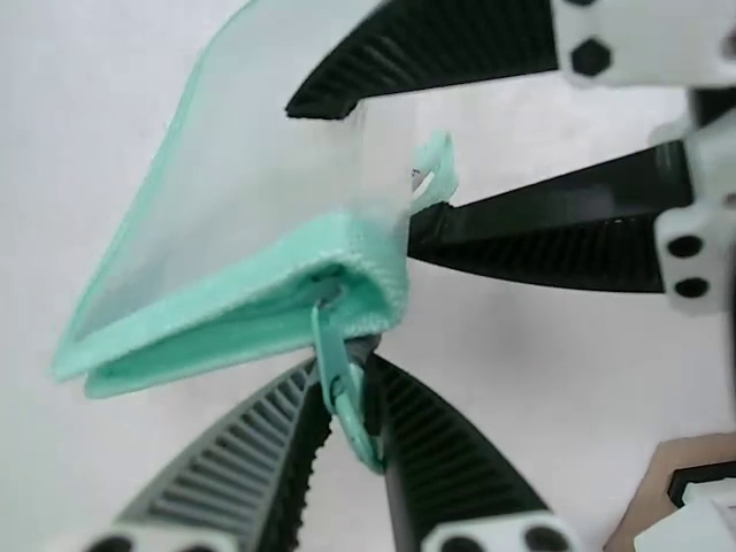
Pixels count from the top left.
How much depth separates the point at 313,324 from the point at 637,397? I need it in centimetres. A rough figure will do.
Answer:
13 cm
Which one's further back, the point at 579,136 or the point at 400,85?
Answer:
the point at 579,136
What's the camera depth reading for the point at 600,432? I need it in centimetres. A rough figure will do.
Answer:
26 cm
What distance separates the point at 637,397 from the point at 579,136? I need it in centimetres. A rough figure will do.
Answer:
13 cm
